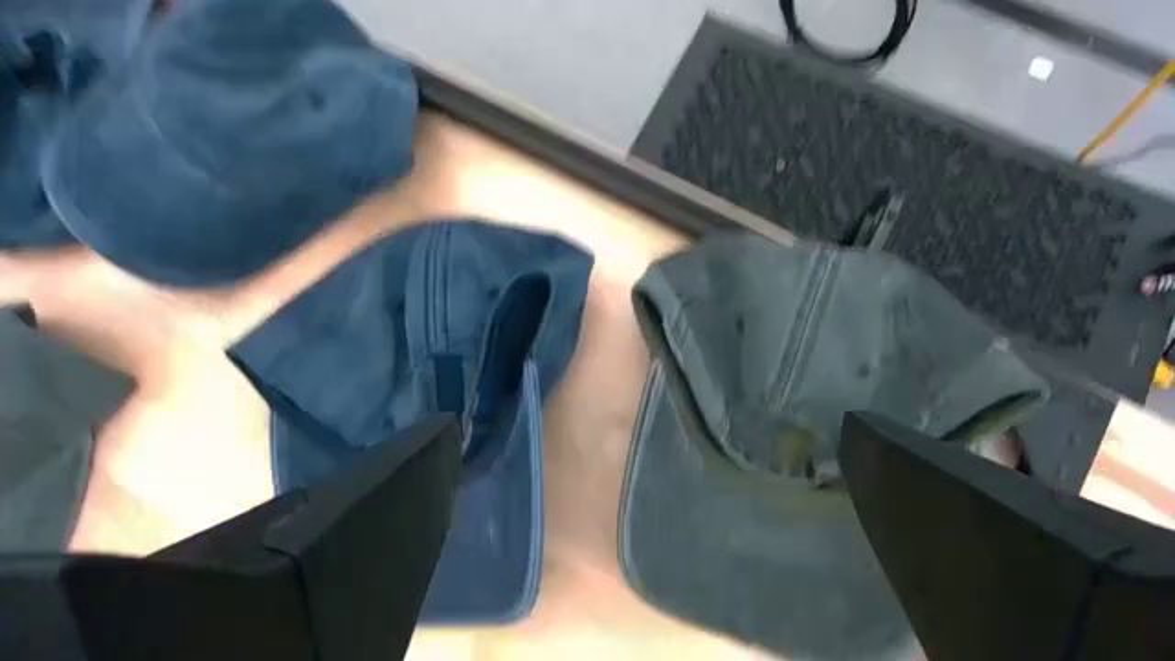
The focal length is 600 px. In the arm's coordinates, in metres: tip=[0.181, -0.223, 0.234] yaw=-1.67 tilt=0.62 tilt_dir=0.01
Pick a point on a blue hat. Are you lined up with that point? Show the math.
Blue hat: pixel (230, 140)
Going straight down, the gripper lands at: (642, 469)
Error right in the picture ≈ -0.226 m
Error up in the picture ≈ 0.180 m
Picture right, in the arm's axes = (cos(yaw), sin(yaw)) = (cos(-1.67), sin(-1.67)) = (-0.099, -0.995)
Picture up, in the arm's axes = (-sin(yaw), cos(yaw)) = (0.995, -0.099)
Move = error right × picture right + error up × picture up = -0.226 × (-0.099, -0.995) + 0.180 × (0.995, -0.099) = (0.201, 0.207) m
New position = tip + move = (0.181, -0.223) + (0.201, 0.207) = (0.382, -0.016) m
Length of the move = √(0.201² + 0.207²) = 0.289 m
Lined up (within 0.02 m)? 0.289 ≥ 0.02, so no
